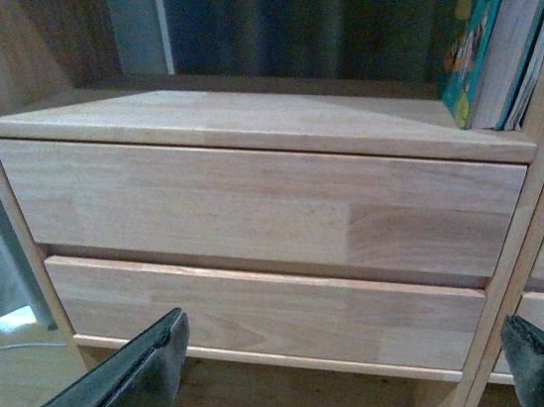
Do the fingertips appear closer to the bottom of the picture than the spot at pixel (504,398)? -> No.
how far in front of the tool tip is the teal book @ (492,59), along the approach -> Roughly 12.7 in.
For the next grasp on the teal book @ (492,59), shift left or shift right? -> Going by the photo, right.
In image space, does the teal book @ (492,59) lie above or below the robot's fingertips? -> In the photo, the teal book @ (492,59) is above the robot's fingertips.
